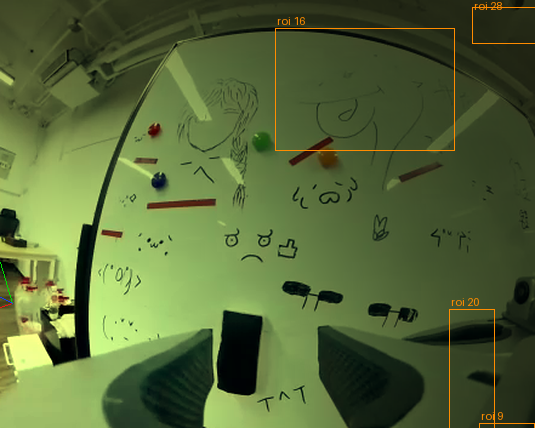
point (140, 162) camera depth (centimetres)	31
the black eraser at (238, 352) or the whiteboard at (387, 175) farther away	whiteboard
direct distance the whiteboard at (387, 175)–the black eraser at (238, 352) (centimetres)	33
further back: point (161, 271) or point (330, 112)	point (330, 112)
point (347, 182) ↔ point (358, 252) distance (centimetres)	10
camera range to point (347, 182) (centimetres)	26
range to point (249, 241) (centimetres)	25
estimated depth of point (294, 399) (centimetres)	18
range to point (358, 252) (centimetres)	23
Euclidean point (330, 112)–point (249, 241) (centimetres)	26
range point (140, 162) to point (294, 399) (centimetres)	48
